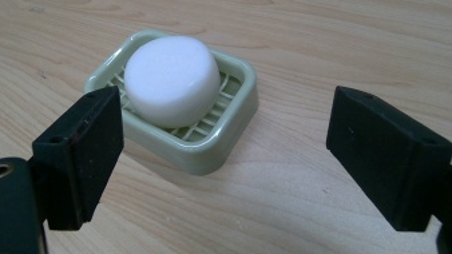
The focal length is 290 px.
Q1. How wide is the white soap at <171, 70>, so I know how far to open the claw, in cm? Roughly is fine. Number only.
A1. 6

Q2. please estimate depth for the white soap at <171, 70>
(in cm) Roughly is fine. Number only.
A2. 19

